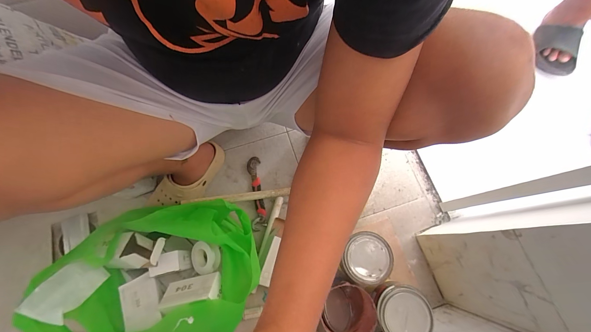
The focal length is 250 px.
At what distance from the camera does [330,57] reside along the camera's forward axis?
0.879 feet

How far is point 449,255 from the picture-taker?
0.54 meters

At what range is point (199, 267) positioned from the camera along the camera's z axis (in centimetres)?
52.6

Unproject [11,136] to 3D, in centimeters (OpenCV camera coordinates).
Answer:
(-28.8, -3.0, 25.7)

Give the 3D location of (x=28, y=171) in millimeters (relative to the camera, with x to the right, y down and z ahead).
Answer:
(-280, 6, 266)

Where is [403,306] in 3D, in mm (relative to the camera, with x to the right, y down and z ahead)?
(208, 272, 489)

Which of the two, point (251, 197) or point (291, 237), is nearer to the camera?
point (291, 237)

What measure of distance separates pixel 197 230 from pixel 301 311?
0.33 metres

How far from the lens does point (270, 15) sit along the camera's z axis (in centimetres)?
26.2

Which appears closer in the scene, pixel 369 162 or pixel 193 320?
pixel 369 162

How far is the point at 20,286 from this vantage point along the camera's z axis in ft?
2.08

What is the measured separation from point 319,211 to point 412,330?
39.2cm

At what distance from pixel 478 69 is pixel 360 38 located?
118mm

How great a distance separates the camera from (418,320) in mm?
479

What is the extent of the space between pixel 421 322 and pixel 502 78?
1.479 feet

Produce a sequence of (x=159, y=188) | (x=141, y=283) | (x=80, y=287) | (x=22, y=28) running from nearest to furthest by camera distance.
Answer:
1. (x=22, y=28)
2. (x=80, y=287)
3. (x=141, y=283)
4. (x=159, y=188)

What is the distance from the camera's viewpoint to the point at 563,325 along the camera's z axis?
1.126ft

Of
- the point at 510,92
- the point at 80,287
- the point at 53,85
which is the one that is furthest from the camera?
the point at 80,287

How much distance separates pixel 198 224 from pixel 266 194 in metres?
0.21

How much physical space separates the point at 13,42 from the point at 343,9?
47.8cm

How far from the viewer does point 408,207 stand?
0.69m

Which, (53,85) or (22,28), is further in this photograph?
(22,28)

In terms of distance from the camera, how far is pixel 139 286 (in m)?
0.50
